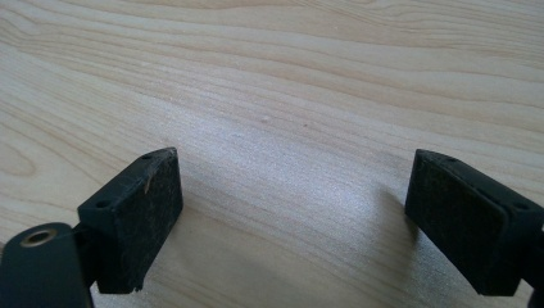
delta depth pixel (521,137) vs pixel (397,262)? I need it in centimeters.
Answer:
2.4 cm.
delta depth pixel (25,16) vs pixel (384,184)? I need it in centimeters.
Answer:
3.6 cm.
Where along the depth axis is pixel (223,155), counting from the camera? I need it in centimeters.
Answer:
11.1 cm.
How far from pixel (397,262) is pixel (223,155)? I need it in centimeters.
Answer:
7.3 cm.
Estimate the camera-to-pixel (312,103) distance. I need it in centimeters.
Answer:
12.3 cm.
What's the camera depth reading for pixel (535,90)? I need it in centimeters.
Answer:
13.0 cm.
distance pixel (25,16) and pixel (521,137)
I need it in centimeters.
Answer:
24.4 cm.
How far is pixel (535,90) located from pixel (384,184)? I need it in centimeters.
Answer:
9.3 cm.
